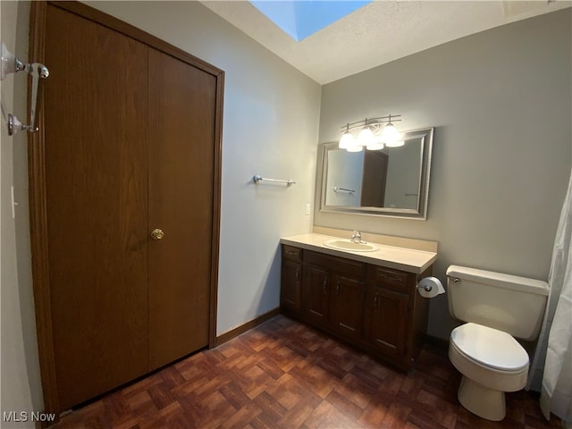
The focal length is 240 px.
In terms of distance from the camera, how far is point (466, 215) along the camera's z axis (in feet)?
5.92

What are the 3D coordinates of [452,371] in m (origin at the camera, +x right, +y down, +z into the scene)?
(1.20, 1.13, 1.70)

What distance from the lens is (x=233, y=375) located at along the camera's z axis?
1591 mm

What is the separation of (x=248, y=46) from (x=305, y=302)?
7.30 ft

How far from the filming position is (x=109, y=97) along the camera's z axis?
126cm

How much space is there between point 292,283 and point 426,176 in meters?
1.51

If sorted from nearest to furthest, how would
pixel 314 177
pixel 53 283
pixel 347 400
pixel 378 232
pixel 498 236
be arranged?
pixel 53 283 < pixel 347 400 < pixel 498 236 < pixel 378 232 < pixel 314 177

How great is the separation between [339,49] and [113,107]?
1755mm

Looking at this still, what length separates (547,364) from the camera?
1326 mm

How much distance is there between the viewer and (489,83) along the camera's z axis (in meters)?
1.71

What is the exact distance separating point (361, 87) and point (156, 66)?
1.80 metres

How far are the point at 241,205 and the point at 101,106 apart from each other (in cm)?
104

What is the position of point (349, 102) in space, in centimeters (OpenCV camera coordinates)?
(65, -114, 239)

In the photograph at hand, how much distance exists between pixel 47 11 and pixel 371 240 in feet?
8.29

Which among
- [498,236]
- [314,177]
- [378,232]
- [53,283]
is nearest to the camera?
[53,283]

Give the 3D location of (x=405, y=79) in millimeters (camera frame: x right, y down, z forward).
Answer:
(1044, -1185, 2064)

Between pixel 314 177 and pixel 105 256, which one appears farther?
pixel 314 177

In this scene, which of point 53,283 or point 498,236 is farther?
point 498,236

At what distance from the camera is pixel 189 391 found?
4.78 feet

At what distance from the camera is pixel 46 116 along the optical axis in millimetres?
1095

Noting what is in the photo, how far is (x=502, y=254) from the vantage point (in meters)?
1.68

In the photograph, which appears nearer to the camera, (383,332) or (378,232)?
(383,332)

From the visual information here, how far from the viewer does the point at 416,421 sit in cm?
131
